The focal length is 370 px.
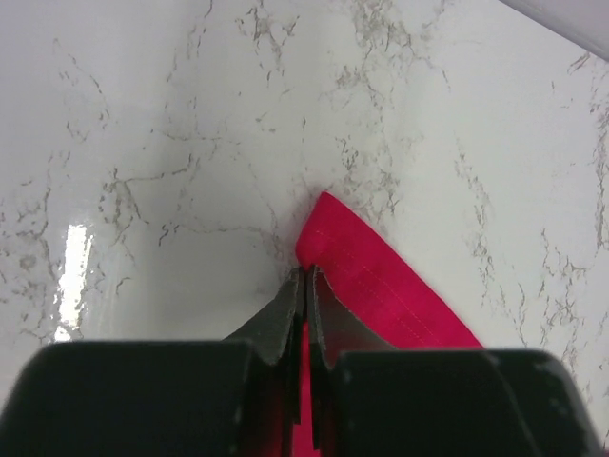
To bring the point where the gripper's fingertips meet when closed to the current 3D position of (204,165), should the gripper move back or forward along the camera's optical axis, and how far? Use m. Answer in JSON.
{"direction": "back", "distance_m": 0.018}

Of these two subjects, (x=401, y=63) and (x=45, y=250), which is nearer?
(x=45, y=250)

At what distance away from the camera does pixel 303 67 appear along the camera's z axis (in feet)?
0.454

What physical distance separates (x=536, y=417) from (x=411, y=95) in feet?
0.491

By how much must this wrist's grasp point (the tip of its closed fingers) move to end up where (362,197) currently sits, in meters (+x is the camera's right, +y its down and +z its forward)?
(0.024, -0.032, 0.009)

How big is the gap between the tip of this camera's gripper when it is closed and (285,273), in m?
0.008

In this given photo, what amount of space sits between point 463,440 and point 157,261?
0.122 meters

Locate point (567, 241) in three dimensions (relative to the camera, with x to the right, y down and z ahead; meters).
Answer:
(0.151, 0.007, 0.216)

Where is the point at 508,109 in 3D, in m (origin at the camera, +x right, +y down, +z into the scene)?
(0.097, -0.059, 0.181)

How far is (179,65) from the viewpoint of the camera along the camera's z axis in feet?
0.402

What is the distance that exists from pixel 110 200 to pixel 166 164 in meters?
0.022

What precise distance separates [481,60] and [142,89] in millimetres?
145

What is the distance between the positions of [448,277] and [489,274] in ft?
0.092

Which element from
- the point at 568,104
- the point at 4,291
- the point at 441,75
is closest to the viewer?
the point at 4,291

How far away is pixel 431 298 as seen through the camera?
7.05 inches

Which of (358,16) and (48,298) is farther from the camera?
(358,16)

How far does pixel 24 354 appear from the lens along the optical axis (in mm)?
120

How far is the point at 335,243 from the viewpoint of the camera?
0.154 meters

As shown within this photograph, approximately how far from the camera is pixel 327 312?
97mm

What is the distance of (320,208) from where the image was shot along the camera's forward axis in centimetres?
15.0

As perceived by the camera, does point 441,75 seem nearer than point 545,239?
Yes

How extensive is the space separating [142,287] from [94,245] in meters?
0.021

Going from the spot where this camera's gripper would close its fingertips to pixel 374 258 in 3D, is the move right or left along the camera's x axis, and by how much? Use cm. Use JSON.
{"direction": "right", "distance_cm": 3.0}

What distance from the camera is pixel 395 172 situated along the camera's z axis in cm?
16.2

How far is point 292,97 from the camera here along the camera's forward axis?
13.9 cm

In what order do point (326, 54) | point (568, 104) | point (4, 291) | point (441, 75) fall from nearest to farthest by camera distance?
point (4, 291) → point (326, 54) → point (441, 75) → point (568, 104)

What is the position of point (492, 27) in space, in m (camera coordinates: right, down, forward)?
(0.083, -0.093, 0.168)
